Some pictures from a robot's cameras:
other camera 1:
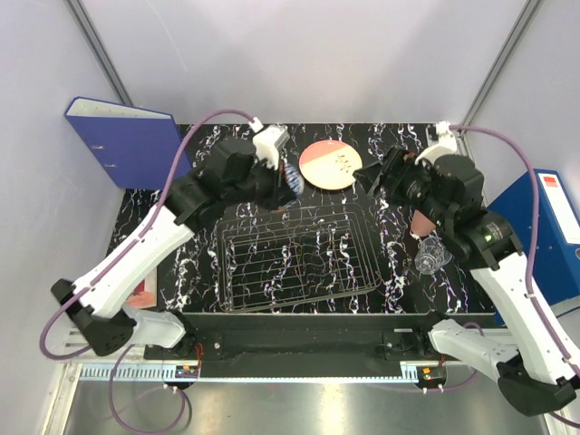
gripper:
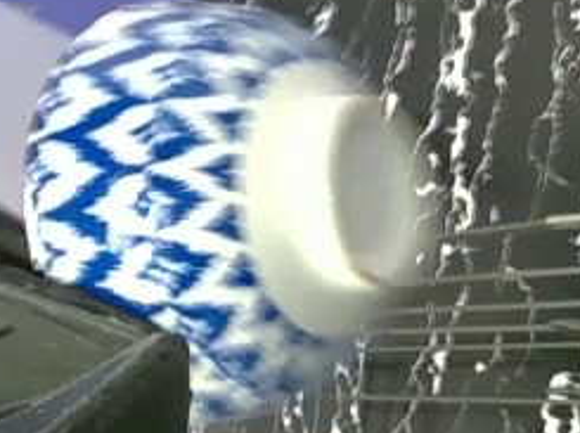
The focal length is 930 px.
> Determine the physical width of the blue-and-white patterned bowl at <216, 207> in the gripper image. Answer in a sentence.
The physical width of the blue-and-white patterned bowl at <216, 207> in the gripper image comes out to 9.5 centimeters.
